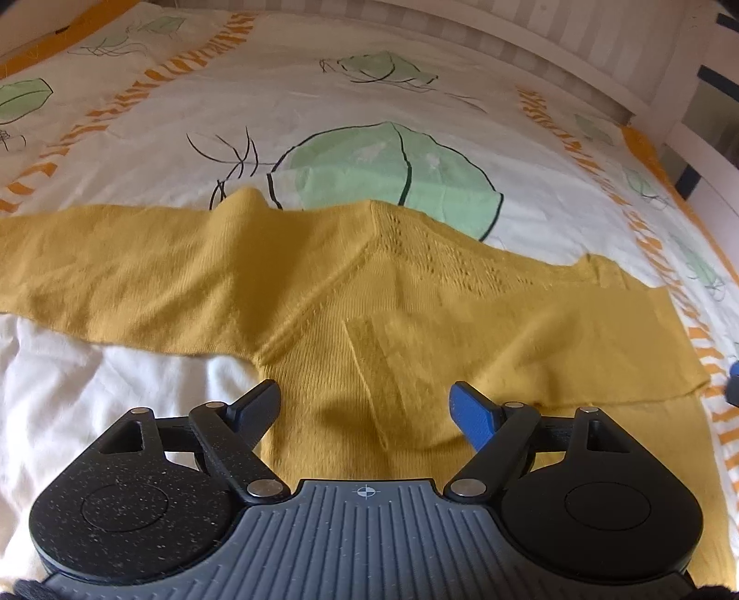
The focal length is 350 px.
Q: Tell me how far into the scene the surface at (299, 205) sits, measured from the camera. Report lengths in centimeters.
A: about 27.7 cm
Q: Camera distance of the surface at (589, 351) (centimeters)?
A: about 22.5 cm
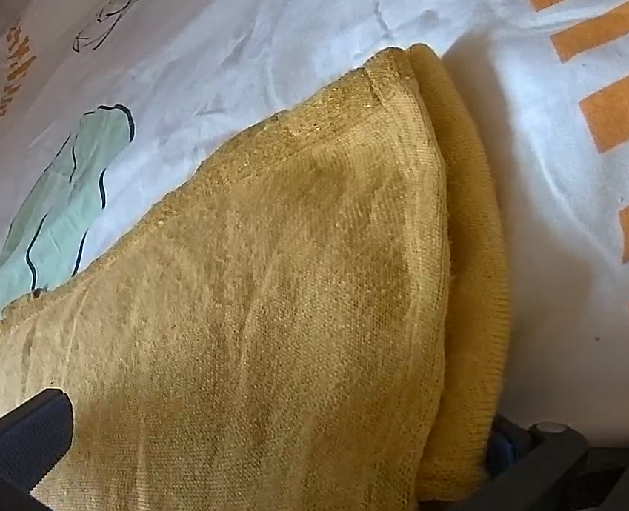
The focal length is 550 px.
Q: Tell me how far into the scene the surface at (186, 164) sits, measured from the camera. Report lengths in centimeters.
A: about 28.0 cm
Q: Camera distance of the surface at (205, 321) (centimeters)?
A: about 18.4 cm
